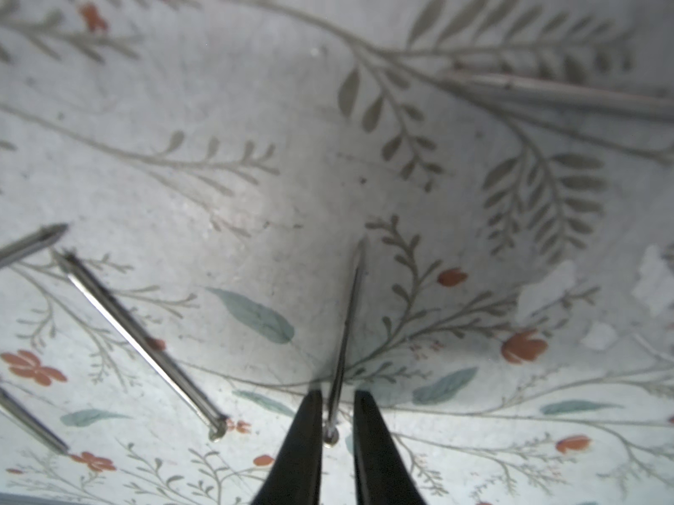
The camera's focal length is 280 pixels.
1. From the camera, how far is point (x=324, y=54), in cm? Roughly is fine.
About 5 centimetres from the camera.
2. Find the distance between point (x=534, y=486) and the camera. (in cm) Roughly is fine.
Roughly 12 centimetres from the viewpoint.
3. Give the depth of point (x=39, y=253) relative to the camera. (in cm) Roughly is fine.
It's 7 centimetres away.
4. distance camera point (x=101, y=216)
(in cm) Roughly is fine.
7 centimetres, roughly.
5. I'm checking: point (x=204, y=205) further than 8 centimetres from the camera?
no
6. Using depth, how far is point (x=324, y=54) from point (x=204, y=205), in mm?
About 38 millimetres, straight-line.
